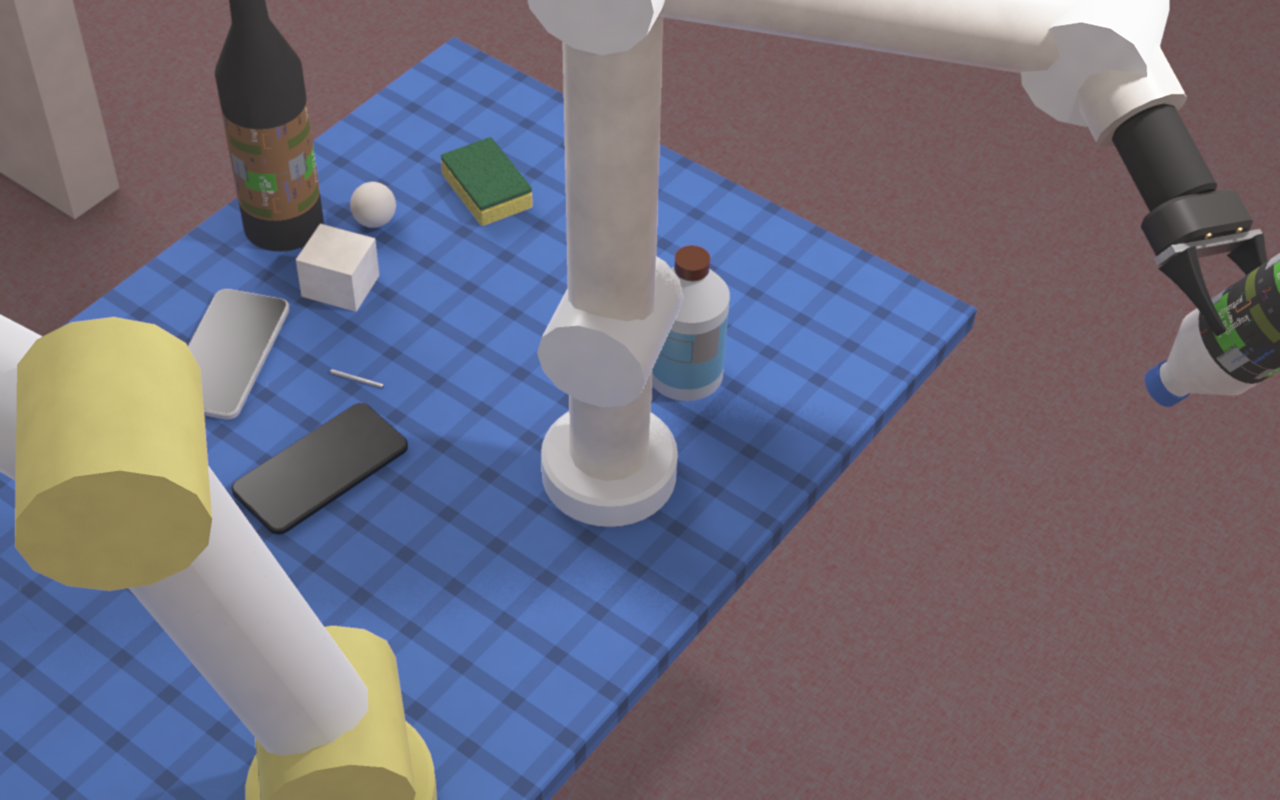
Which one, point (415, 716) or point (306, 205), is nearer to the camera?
point (415, 716)

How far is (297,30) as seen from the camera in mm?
3200

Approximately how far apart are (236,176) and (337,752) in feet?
2.17

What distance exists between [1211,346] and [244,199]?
0.90 m

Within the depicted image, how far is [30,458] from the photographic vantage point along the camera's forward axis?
1002 millimetres

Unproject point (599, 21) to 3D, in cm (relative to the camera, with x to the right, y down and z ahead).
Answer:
(-2.5, -23.8, 118.1)

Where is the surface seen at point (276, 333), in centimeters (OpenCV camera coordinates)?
(-32.7, -6.0, 169.0)

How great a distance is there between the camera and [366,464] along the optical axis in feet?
5.21

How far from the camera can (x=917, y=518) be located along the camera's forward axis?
2539 millimetres

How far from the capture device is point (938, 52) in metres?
1.26

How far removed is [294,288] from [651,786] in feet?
2.77

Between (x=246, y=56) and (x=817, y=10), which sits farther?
(x=246, y=56)

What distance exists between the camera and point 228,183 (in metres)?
2.94

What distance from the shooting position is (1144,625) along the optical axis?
2433 mm

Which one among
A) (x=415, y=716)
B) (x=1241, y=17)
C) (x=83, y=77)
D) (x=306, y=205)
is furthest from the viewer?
(x=1241, y=17)

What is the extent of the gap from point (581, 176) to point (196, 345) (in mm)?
520

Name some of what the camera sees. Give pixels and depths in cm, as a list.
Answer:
- phone (234, 347): 167.3 cm
- sponge (486, 181): 179.7 cm

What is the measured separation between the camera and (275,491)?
1.57m
